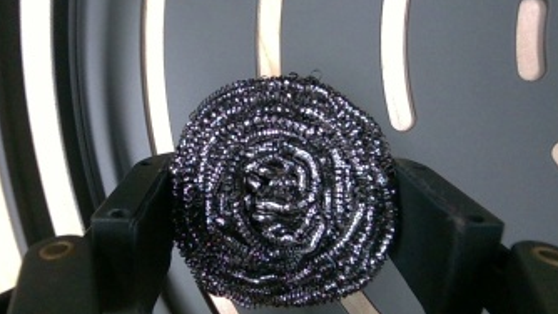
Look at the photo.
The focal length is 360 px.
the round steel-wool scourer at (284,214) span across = 4.9 centimetres
